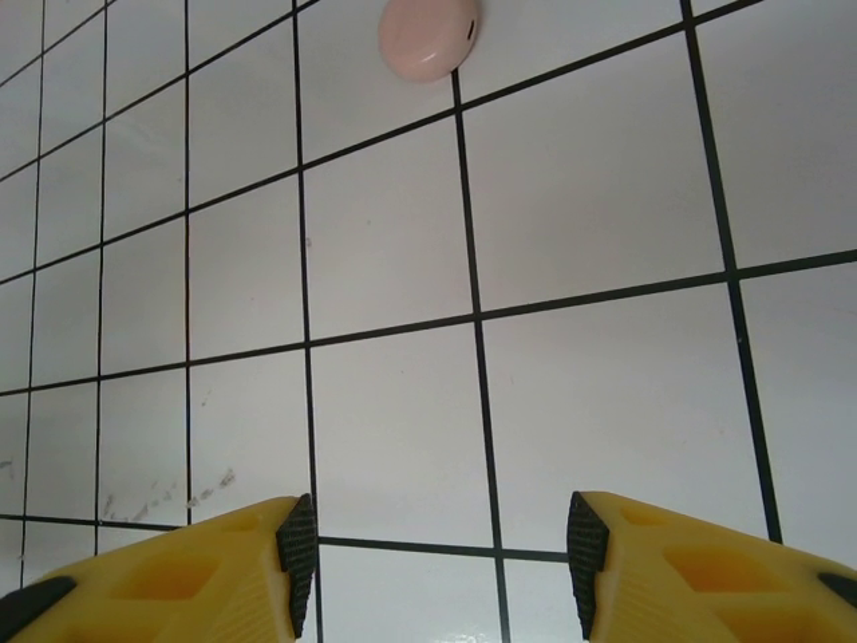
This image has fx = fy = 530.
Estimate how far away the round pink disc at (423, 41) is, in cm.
26.2
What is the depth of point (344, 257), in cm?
27.5
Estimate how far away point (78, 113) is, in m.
0.429
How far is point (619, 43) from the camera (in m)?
0.215
